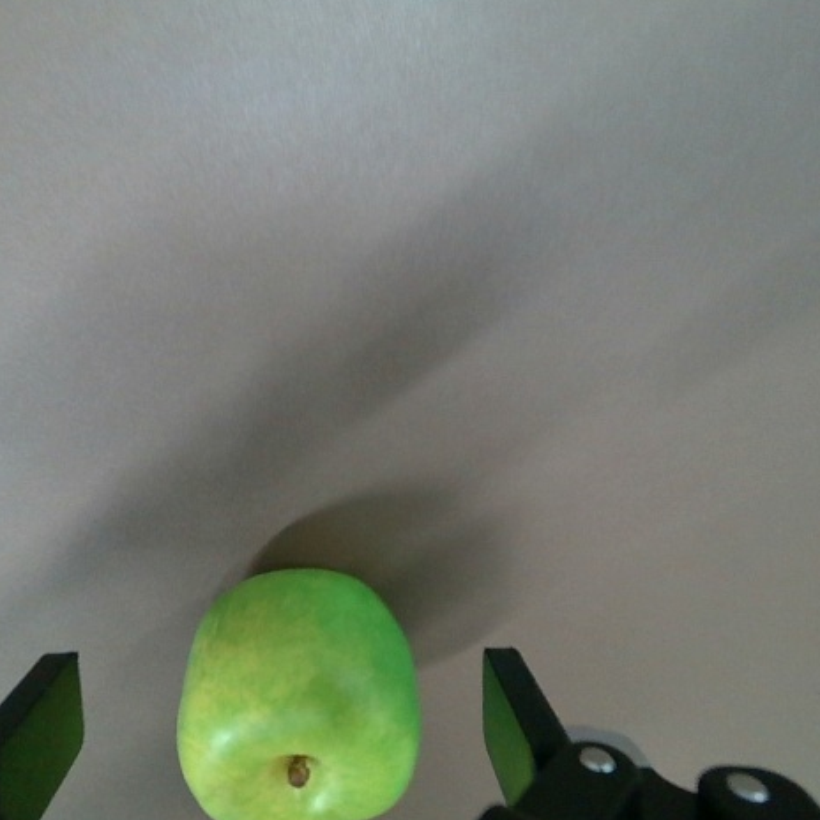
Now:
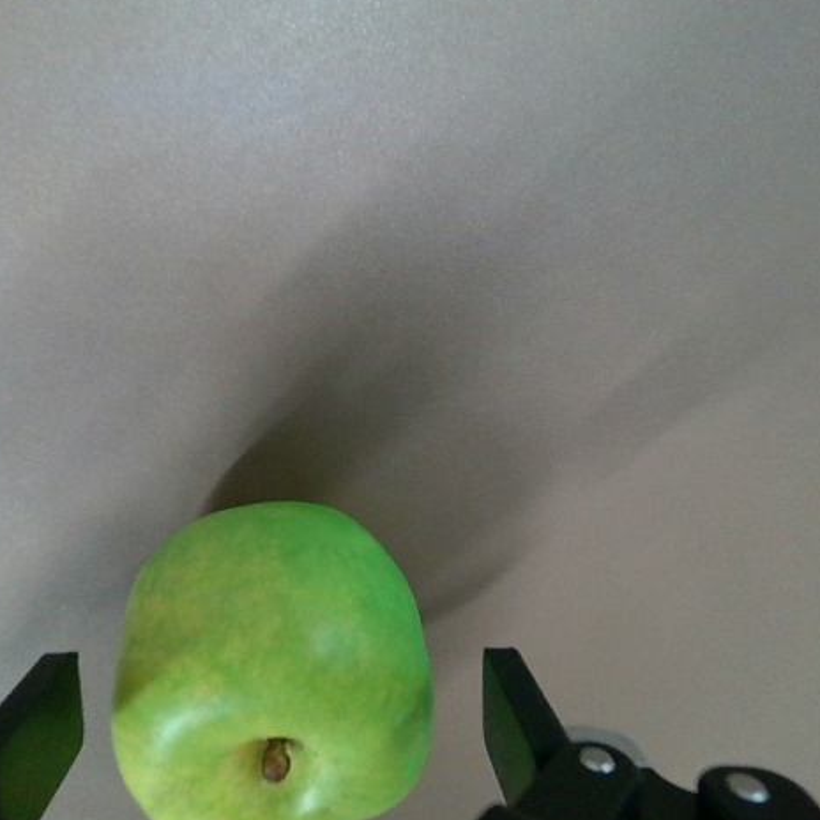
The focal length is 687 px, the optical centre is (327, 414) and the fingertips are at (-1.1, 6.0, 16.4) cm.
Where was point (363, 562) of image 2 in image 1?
[377, 630]
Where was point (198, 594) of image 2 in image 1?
[255, 645]
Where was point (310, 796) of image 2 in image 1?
[320, 799]
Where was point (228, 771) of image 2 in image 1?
[264, 776]
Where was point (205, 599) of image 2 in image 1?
[261, 649]
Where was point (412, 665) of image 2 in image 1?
[407, 711]
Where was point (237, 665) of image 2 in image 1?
[281, 701]
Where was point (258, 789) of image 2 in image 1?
[284, 791]
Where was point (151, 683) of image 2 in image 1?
[216, 706]
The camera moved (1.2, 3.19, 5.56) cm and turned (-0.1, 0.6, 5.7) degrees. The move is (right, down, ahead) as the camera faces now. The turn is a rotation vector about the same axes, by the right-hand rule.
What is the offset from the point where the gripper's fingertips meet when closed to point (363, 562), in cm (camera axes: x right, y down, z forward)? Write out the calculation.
In image 1: (377, 630)
Lens distortion: small
With the camera's turn undone = (377, 630) rotated by (0.1, -0.6, -5.7) degrees = (391, 623)
Shift in y = 623 - 562 = 61 px
Pixels from centre = 623 - 414 = 209 px
Depth = (focal length × move down - pixels from centre × move ahead) / shift = (687 × 3.19 - 209 × 5.56) / 61 = (2191.53 - 1162.04) / 61 = 1029.49 / 61 = 16.9 cm
Right of the camera = (x - centre x) × depth / focal length = (363 - 327) × 16.9 / 687 = 0.9 cm
Down from the camera = (y - centre y) × depth / focal length = (562 - 414) × 16.9 / 687 = 3.6 cm
From the fingertips = (right, down, depth) - fingertips = (0.9, 3.6, 16.9) - (-1.1, 6.0, 16.4) = (2.0, -2.4, 0.5) cm
Between the fingers? no
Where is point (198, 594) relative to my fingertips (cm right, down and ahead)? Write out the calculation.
In image 1: (255, 645)
Lens distortion: small
With the camera's turn undone = (255, 645) rotated by (0.1, -0.6, -5.7) degrees = (271, 650)
Shift in x = 271 - 198 = 73 px
Pixels from centre = 271 - 327 = -56 px
Depth = (focal length × move right - pixels from centre × move ahead) / shift = (687 × 1.2 - (-56) × 5.56) / 73 = (824.4 - (-311.36)) / 73 = 1135.76 / 73 = 15.6 cm
Right of the camera = (x - centre x) × depth / focal length = (198 - 327) × 15.6 / 687 = -2.9 cm
Down from the camera = (y - centre y) × depth / focal length = (594 - 414) × 15.6 / 687 = 4.1 cm
From the fingertips = (right, down, depth) - fingertips = (-2.9, 4.1, 15.6) - (-1.1, 6.0, 16.4) = (-1.8, -1.9, -0.8) cm
Between the fingers? no
